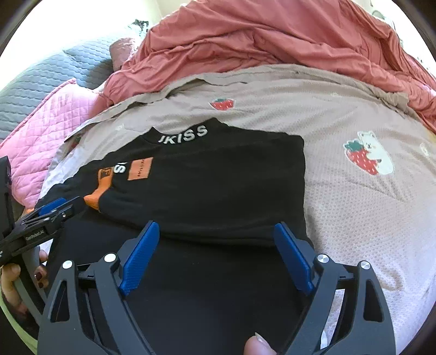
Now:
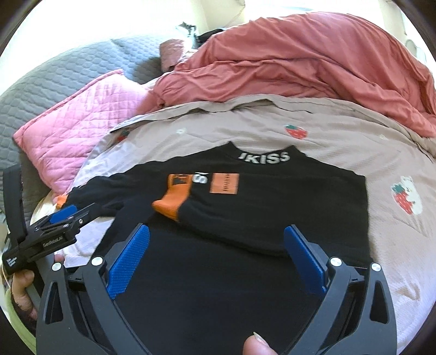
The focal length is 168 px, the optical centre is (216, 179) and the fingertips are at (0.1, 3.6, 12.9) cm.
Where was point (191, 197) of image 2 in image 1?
[112, 187]
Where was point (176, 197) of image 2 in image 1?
[101, 189]
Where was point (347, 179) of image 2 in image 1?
[276, 142]
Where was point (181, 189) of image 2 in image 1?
[106, 182]
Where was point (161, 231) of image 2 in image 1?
[90, 222]
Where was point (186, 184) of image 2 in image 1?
[109, 176]
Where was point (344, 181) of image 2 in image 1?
[270, 145]
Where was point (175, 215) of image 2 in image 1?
[97, 206]
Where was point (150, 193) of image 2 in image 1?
[87, 190]
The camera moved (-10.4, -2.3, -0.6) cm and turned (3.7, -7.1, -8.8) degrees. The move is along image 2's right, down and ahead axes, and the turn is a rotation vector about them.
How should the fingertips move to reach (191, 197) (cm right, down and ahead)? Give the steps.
Match in image 1: (112, 187)
Lens distortion: too large to triangulate
Depth ≈ 26.6 cm
Right of the camera = (x - centre x) · depth / focal length = (191 - 216) · 26.6 / 168 = -4.0 cm
Down from the camera = (y - centre y) · depth / focal length = (197 - 179) · 26.6 / 168 = 2.9 cm
Offset = (right, down, depth) - fingertips = (-4.0, 2.9, 26.6) - (0.1, 3.6, 12.9) = (-4.1, -0.7, 13.7) cm
Between the fingers? no
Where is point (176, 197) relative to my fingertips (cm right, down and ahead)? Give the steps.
Match in image 1: (101, 189)
Lens distortion: too large to triangulate
Depth ≈ 26.9 cm
Right of the camera = (x - centre x) · depth / focal length = (176 - 216) · 26.9 / 168 = -6.4 cm
Down from the camera = (y - centre y) · depth / focal length = (197 - 179) · 26.9 / 168 = 2.9 cm
Offset = (right, down, depth) - fingertips = (-6.4, 2.9, 26.9) - (0.1, 3.6, 12.9) = (-6.5, -0.7, 14.0) cm
Between the fingers? no
